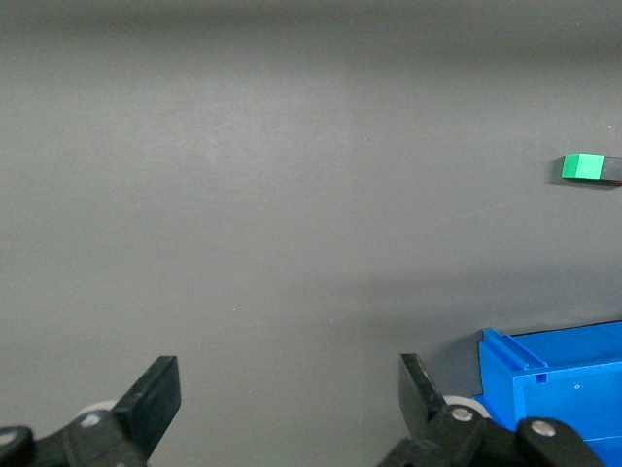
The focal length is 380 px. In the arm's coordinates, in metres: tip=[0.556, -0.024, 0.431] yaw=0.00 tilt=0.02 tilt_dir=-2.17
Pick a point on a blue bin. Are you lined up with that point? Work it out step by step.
Blue bin: pixel (562, 375)
Going straight down, the gripper lands at: (310, 249)
Gap right in the picture ≈ 0.311 m
Gap up in the picture ≈ -0.143 m
Picture right, in the arm's axes = (cos(yaw), sin(yaw)) = (cos(0.00), sin(0.00)) = (1.000, 0.000)
Picture up, in the arm's axes = (-sin(yaw), cos(yaw)) = (0.000, 1.000)
Move = gap right × picture right + gap up × picture up = 0.311 × (1.000, 0.000) + (-0.143) × (0.000, 1.000) = (0.311, -0.143) m
Goal = tip + move = (0.556, -0.024) + (0.311, -0.143) = (0.867, -0.167) m
Distance to move = √(0.311² + (-0.143)²) = 0.342 m
Lined up (within 0.02 m)? 0.342 ≥ 0.02, so no
